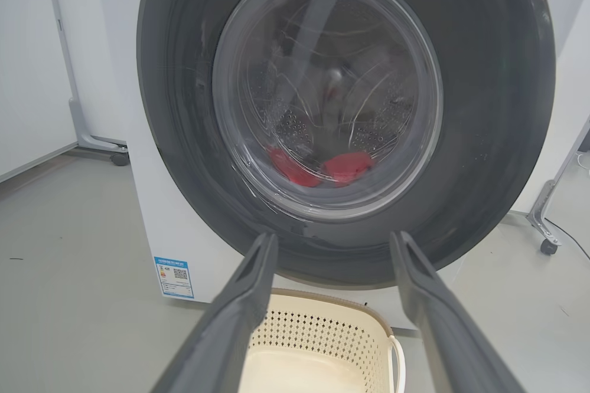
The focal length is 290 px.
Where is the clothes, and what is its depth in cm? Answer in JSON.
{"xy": [348, 165], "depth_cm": 46.3}
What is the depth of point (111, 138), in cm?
94.9
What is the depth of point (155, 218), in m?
0.475
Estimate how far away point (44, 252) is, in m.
0.626
